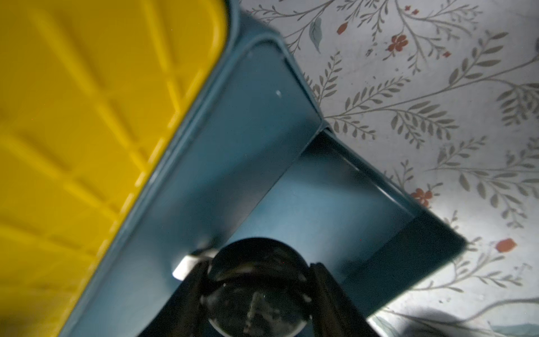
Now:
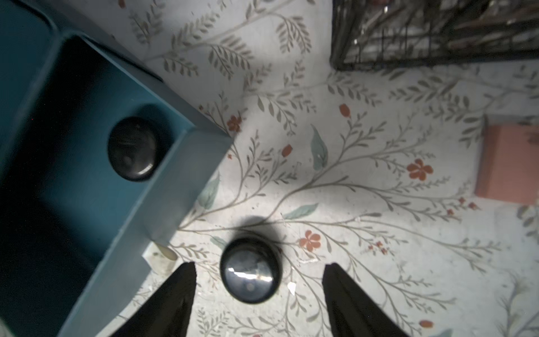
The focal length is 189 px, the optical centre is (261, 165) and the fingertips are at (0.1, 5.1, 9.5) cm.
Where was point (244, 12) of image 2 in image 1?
[446, 77]
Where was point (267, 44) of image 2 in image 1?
[481, 113]
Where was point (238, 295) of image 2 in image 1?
out of view
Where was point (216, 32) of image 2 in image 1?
[404, 97]
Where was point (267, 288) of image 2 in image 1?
out of view
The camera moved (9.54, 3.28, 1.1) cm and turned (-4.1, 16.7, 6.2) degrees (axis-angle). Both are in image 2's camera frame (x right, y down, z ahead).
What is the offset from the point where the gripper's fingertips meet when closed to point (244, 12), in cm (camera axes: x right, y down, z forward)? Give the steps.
Same point in image 1: (446, 77)
Lens distortion: small
Corrected for the turn = (446, 77) rotated by (4.1, -16.7, -6.2) degrees = (356, 65)
Parallax in x = 356 - 244 = 112 px
Pixels from centre = 356 - 261 = 95 px
Depth = (focal length * move right - pixels from centre * move ahead) / parallax = (189 * 9.54 - 95 * 1.1) / 112 = (1803.06 - 104.5) / 112 = 1698.56 / 112 = 15.2 cm
Right of the camera ≈ -1.4 cm
Down from the camera ≈ -11.5 cm
From the fingertips = (right, down, depth) - fingertips = (-1.4, -11.5, 15.2) - (0.1, 5.1, 9.5) = (-1.5, -16.6, 5.7) cm
Between the fingers? no
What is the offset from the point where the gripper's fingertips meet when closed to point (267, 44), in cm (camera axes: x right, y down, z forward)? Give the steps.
Same point in image 1: (481, 113)
Lens distortion: small
Corrected for the turn = (481, 113) rotated by (4.1, -16.7, -6.2) degrees = (380, 96)
Parallax in x = 380 - 267 = 113 px
Pixels from centre = 380 - 261 = 119 px
Depth = (focal length * move right - pixels from centre * move ahead) / parallax = (189 * 9.54 - 119 * 1.1) / 113 = (1803.06 - 130.9) / 113 = 1672.16 / 113 = 14.8 cm
Right of the camera ≈ 0.5 cm
Down from the camera ≈ -8.8 cm
From the fingertips = (right, down, depth) - fingertips = (0.5, -8.8, 14.8) - (0.1, 5.1, 9.5) = (0.4, -13.9, 5.3) cm
Between the fingers? no
